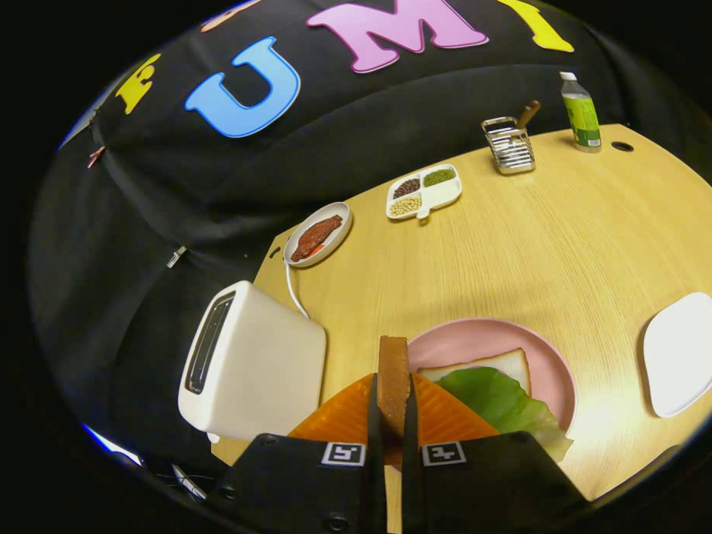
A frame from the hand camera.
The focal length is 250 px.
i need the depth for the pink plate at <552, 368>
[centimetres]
15.3cm.
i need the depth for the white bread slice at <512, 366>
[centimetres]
16.7cm.
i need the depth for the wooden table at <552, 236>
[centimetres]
25.2cm.
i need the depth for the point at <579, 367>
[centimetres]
14.5cm.
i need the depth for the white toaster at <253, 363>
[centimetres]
23.1cm.
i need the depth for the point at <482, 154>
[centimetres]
46.3cm.
